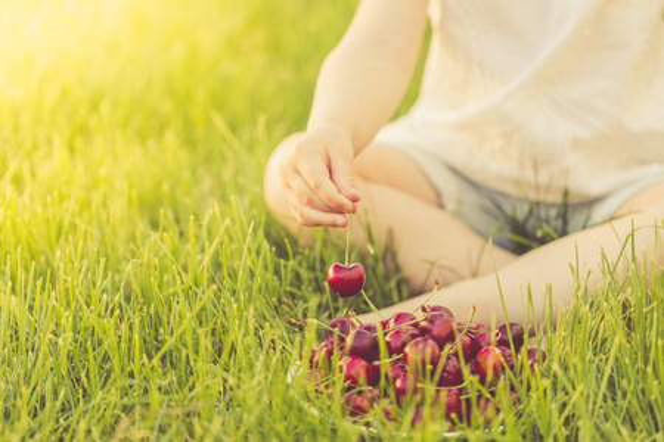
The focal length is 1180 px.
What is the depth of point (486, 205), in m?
1.069
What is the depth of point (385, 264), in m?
1.009
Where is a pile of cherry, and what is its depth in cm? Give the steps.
Location: (421, 364)
Edges: (309, 364), (545, 358)
Apparent span = sqrt((545 - 309)^2 + (364 - 358)^2) = 236 px
Physical span ≈ 15.0 cm
Distance = focal length * physical span / apparent span = 1180 * 15.0 / 236 = 75.0 cm
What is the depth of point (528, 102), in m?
1.008
